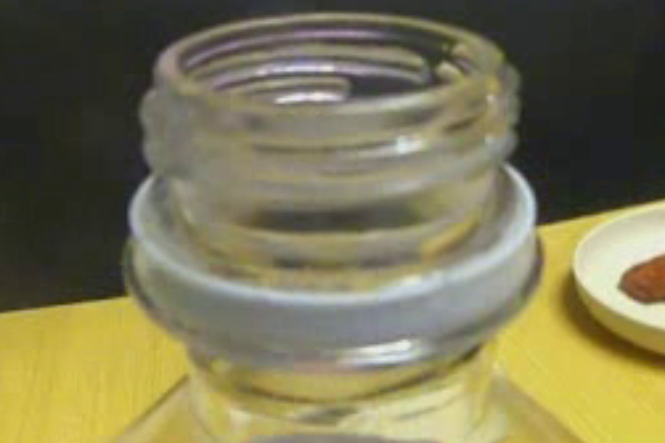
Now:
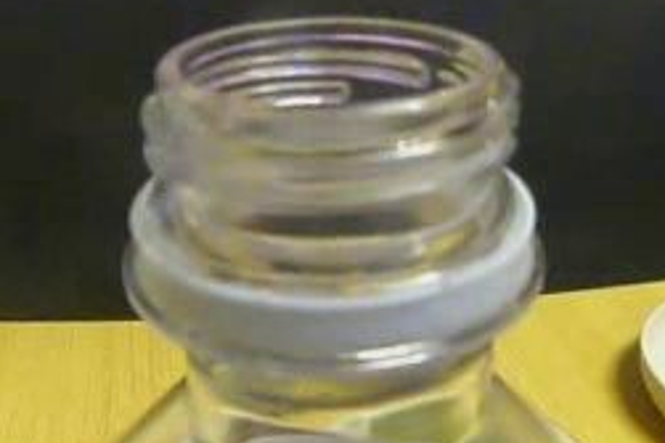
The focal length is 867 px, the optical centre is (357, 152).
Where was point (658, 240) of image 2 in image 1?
[615, 175]
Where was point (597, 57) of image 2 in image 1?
[541, 25]
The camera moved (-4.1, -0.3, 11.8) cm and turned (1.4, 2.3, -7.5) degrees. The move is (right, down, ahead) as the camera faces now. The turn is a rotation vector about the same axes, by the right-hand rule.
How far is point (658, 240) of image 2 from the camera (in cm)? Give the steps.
Same point in image 1: (615, 175)
Lens distortion: too large to triangulate
Depth by eye: about 75.2 cm
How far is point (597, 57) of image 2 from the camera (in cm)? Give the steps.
Same point in image 1: (541, 25)
Lens distortion: too large to triangulate
Depth by eye: about 67.4 cm
